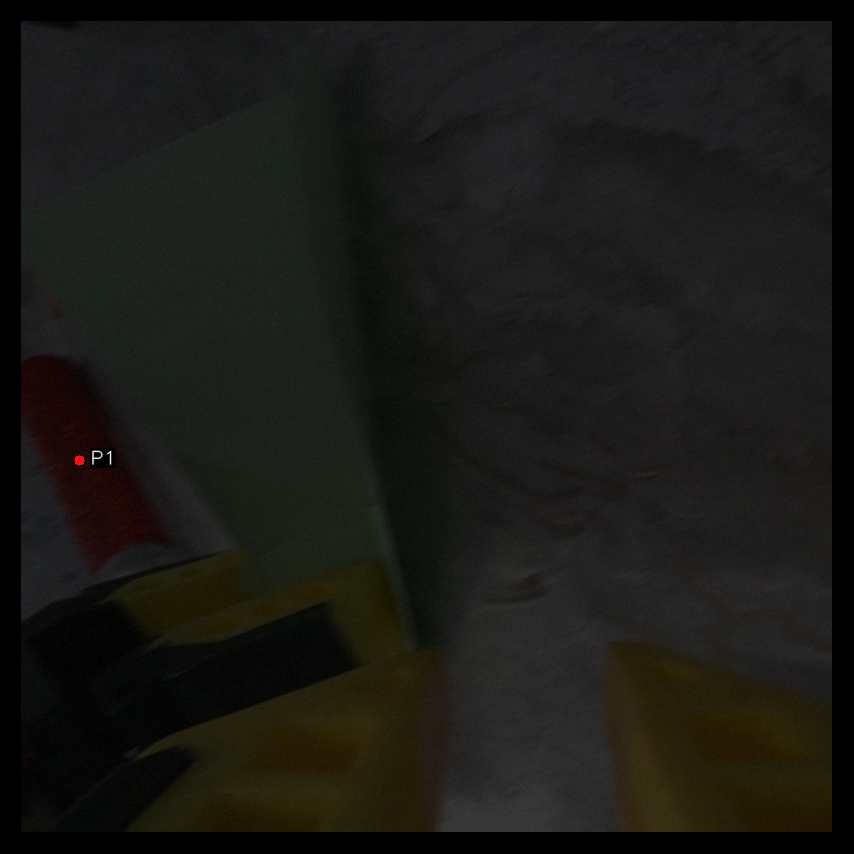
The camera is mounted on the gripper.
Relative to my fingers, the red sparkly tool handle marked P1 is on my left.
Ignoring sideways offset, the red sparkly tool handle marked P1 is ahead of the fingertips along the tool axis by 10.2 inches.
